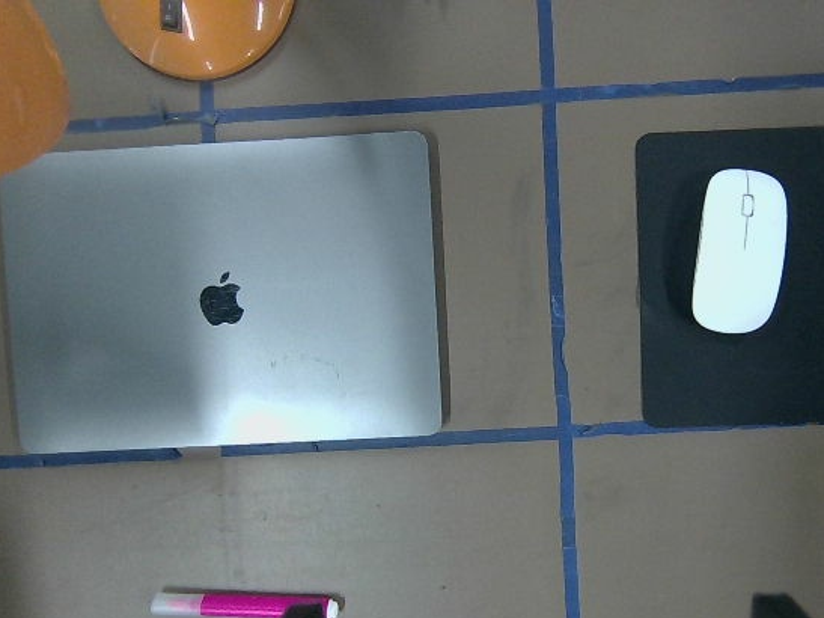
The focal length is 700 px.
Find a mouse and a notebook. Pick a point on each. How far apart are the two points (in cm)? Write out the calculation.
Mouse: at (741, 249), depth: about 46.9 cm
Notebook: at (213, 293), depth: about 49.3 cm
Gap in the image plane: about 36.7 cm
Depth gap = 49.3 - 46.9 = 2.4 cm
Distance = sqrt(gap in the image plane^2 + depth gap^2) = sqrt(36.7^2 + 2.4^2) = 36.8 cm
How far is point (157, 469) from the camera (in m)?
0.504
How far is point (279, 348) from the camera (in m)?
0.494
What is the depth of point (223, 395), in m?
0.496
